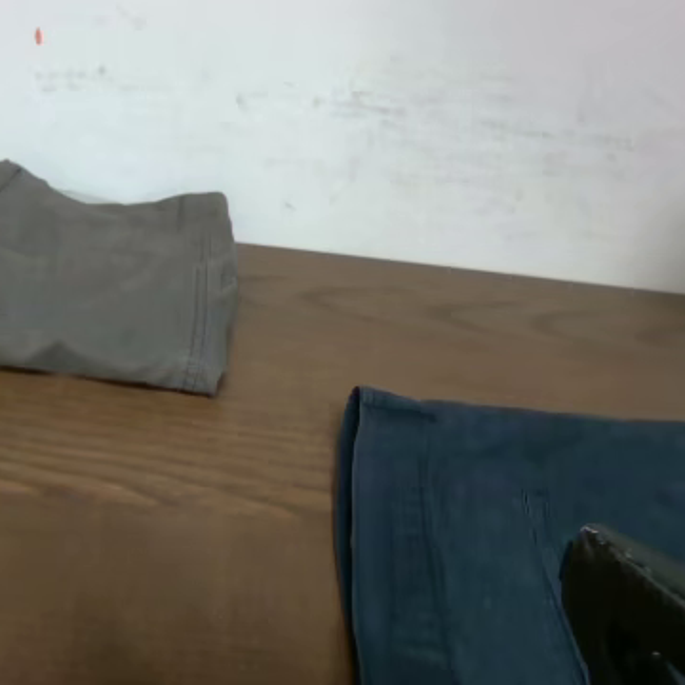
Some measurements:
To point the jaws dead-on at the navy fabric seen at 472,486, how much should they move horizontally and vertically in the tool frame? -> 11.1 centimetres to the right, then 14.9 centimetres down
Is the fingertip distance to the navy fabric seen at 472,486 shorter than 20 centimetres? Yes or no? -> no
